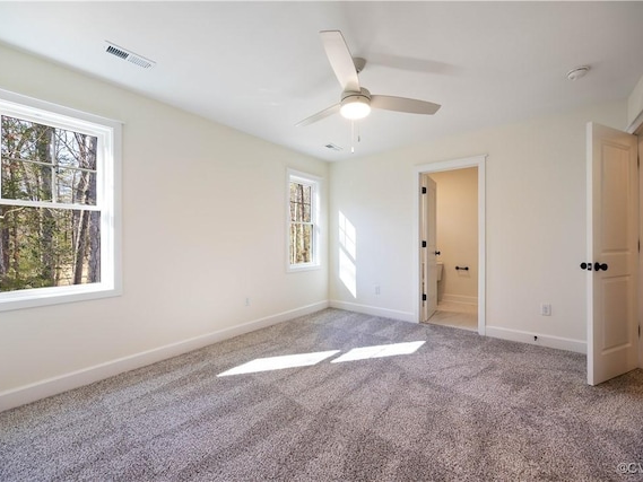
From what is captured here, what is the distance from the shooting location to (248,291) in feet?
12.4

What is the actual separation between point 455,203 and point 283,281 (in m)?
3.52

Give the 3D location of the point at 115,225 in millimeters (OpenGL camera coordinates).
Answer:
(-1828, 141, -2621)

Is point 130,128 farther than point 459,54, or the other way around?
point 130,128

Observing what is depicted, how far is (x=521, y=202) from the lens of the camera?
330 cm

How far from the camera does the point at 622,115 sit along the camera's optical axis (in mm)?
2768

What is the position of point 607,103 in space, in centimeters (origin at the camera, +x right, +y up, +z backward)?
(283, 136, -282)

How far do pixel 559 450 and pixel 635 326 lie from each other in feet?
5.90

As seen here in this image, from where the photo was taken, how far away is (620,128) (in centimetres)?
277

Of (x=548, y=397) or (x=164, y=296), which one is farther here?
(x=164, y=296)

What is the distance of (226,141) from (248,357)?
247 centimetres

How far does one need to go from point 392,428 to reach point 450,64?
8.66ft

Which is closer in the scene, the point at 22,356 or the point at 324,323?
the point at 22,356

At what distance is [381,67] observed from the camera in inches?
89.4

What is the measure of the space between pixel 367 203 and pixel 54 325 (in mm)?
3827

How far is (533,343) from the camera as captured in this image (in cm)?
321

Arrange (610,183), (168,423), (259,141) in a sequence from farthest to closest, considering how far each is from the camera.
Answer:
(259,141) > (610,183) > (168,423)

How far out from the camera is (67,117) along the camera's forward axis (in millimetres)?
2391

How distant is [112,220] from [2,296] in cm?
87

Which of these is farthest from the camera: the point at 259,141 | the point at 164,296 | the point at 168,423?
the point at 259,141

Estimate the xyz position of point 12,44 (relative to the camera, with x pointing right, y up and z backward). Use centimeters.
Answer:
(-216, 138, -208)

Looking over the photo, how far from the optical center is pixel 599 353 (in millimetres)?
2317

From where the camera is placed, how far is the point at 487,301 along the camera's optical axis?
11.6 feet
